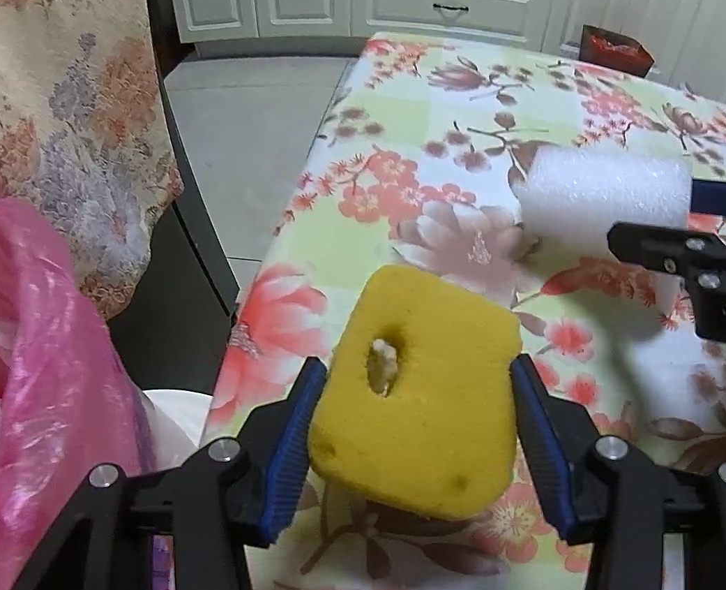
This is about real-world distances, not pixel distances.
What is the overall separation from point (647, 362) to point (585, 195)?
85 mm

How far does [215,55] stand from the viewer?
5.140ft

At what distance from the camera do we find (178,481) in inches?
2.76

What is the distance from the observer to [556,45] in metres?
1.28

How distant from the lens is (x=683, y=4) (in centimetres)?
96.6

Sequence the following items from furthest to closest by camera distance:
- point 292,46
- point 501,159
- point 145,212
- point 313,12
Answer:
point 292,46
point 313,12
point 145,212
point 501,159

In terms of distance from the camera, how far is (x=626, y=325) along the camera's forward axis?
0.18 meters

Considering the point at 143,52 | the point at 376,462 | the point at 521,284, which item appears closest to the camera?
the point at 376,462

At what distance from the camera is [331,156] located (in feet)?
0.82

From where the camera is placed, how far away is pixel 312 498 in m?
0.15

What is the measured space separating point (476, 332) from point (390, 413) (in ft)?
0.11

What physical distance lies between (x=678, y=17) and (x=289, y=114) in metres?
1.49

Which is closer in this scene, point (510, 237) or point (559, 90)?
point (510, 237)

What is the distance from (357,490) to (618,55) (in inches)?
60.06

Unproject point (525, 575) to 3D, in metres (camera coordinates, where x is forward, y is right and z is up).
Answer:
(0.126, 0.055, -0.106)

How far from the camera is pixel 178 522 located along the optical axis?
6.0 cm

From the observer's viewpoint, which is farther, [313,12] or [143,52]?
[313,12]

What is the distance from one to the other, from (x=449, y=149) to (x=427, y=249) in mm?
84

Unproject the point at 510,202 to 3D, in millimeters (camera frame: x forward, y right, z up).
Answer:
(227, 82, 52)

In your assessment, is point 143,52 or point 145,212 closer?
point 143,52

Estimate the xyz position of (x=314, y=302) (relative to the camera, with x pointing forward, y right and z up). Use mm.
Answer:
(195, -22, -4)

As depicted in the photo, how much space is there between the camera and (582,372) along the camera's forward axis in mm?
170

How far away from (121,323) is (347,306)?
0.43 m
